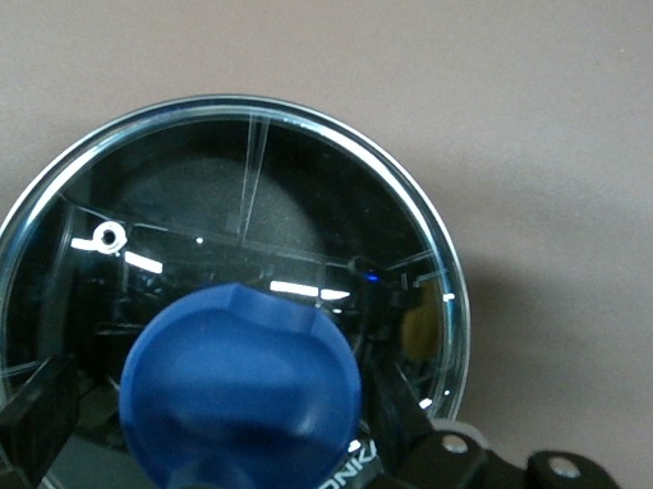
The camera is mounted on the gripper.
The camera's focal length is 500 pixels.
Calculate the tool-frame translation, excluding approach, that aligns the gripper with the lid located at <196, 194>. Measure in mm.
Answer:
left: 13 mm, up: 62 mm
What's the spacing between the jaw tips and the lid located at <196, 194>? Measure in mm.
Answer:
about 74 mm
